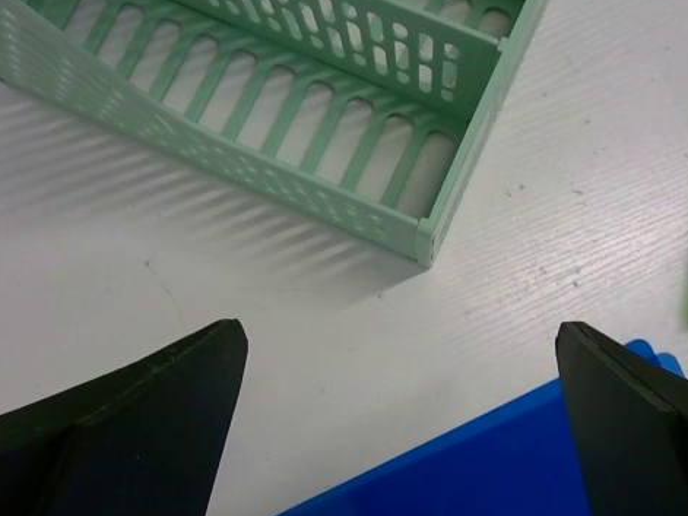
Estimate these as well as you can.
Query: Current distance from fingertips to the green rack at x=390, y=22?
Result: Approx. 15.2 centimetres
